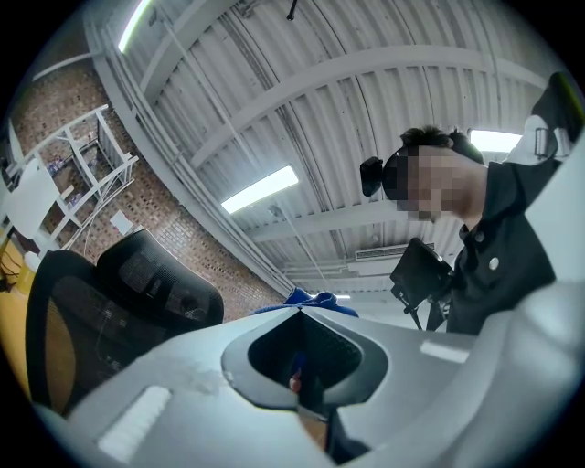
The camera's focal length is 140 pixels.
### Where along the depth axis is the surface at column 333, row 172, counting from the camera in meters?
~1.66 m

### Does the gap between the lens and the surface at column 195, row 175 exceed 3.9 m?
no

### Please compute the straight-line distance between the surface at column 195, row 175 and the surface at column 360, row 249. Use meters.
~3.10 m

